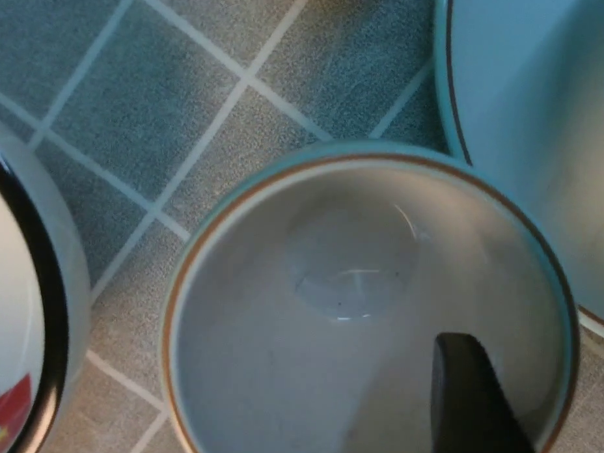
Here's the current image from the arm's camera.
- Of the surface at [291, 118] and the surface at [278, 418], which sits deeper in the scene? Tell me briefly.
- Probably the surface at [291, 118].
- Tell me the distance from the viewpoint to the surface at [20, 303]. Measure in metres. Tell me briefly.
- About 0.160 metres from the camera.
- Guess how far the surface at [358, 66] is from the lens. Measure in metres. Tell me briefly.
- 0.159 metres or so.
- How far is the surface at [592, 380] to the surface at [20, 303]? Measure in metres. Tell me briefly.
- Approximately 0.162 metres.
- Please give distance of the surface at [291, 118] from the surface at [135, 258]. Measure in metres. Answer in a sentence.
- My estimate is 0.060 metres.
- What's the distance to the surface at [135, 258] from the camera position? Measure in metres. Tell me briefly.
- Looks like 0.172 metres.
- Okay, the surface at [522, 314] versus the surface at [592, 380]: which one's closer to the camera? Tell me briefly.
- Looks like the surface at [522, 314].
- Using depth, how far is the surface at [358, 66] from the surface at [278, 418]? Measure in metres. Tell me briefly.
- Looks like 0.093 metres.
